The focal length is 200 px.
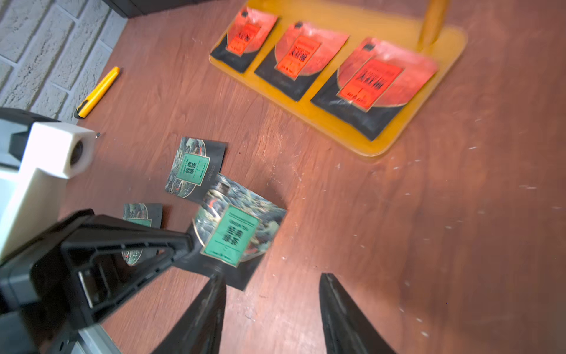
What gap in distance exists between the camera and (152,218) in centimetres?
27.5

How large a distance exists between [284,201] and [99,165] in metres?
0.385

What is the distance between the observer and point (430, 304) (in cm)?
14.7

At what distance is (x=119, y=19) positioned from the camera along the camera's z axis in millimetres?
573

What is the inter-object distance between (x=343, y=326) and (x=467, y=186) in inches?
6.26

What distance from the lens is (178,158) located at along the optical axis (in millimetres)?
293

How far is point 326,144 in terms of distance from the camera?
210 millimetres

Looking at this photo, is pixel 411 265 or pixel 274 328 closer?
pixel 411 265

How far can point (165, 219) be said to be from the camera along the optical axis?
0.272m

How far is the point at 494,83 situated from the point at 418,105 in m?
0.059

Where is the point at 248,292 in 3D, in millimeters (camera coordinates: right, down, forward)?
(-25, 112, 201)

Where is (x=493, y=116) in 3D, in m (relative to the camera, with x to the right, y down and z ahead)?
(0.179, -0.043, 0.161)

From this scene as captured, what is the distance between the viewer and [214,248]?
170 millimetres

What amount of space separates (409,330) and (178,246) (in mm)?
185

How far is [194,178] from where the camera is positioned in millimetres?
267

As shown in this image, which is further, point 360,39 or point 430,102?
point 360,39

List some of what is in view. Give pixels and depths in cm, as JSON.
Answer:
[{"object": "flat green tea bag", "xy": [196, 168], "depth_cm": 27.1}]
